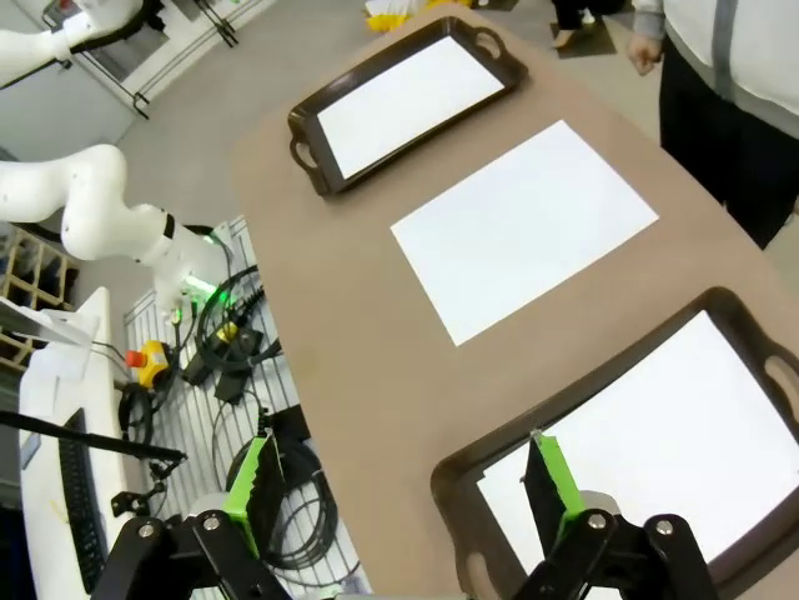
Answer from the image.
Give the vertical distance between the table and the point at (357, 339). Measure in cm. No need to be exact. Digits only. 0
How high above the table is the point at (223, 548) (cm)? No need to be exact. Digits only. 41
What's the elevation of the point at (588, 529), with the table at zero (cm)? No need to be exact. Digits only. 38
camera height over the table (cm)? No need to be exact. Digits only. 48
